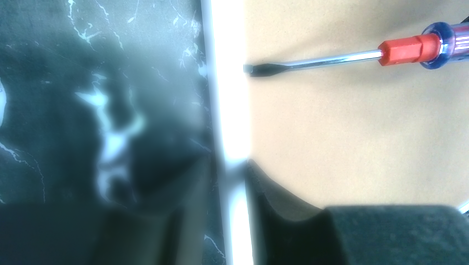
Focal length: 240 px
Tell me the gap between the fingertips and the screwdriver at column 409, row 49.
about 11.8cm
